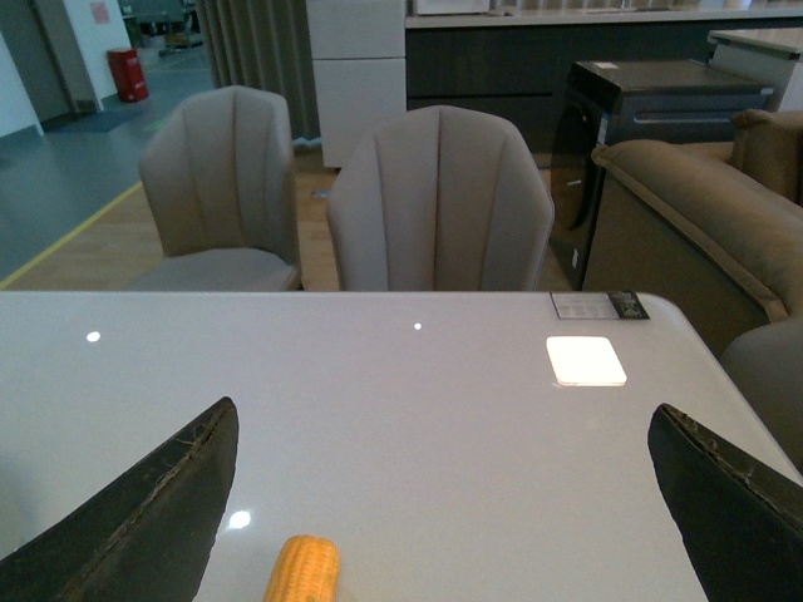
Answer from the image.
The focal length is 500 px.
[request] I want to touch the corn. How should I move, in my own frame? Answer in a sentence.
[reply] Go 7.8 cm left, 28.2 cm down and 14.9 cm forward.
